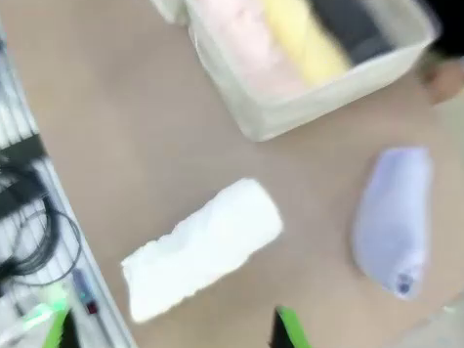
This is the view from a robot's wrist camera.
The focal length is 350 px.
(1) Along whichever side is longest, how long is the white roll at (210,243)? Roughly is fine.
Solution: 208 mm
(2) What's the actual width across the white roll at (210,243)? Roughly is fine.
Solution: 86 mm
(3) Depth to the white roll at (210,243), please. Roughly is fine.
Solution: 413 mm
